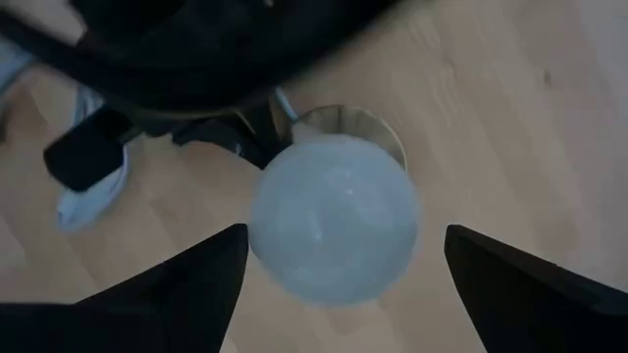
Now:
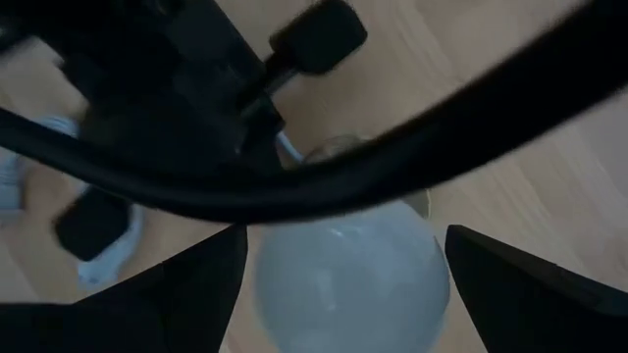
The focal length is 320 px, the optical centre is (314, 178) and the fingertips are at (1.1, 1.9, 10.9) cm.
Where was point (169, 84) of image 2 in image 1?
[172, 13]
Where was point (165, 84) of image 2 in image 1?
[168, 14]
